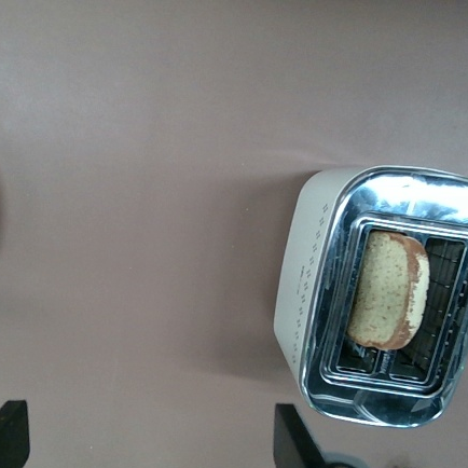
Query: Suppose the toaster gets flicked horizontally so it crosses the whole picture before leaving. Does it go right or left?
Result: left
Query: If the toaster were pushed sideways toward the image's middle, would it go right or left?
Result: left
